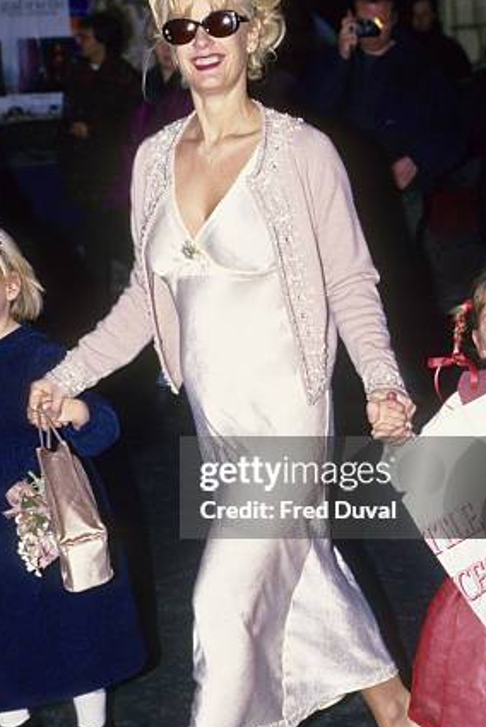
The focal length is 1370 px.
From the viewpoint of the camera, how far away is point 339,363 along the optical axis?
7679 mm

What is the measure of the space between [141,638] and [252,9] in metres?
1.75

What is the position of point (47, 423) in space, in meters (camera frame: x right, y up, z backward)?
(-0.50, -0.15, -3.54)

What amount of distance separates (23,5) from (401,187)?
20.7 feet

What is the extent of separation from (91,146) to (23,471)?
211 inches

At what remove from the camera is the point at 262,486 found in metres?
3.34

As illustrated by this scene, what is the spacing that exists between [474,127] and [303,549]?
4.08 m

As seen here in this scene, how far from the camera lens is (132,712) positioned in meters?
4.29

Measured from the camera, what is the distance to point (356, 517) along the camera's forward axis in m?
5.73

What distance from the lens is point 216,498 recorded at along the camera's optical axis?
3.42 meters

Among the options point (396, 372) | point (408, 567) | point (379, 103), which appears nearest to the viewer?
point (396, 372)

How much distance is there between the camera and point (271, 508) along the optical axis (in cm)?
336

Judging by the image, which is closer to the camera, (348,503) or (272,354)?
(272,354)

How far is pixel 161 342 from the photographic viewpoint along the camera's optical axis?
3517 mm

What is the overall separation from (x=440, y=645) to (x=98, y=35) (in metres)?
6.22

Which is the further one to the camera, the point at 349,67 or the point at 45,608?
the point at 349,67

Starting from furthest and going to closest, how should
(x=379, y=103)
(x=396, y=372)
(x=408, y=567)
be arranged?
(x=379, y=103), (x=408, y=567), (x=396, y=372)

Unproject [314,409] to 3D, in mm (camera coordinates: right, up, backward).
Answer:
(173, -113, -3358)

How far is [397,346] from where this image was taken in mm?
7855

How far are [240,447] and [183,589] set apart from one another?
1985mm

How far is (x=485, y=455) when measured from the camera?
323cm

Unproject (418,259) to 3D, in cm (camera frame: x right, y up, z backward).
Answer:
(96, 57, -750)
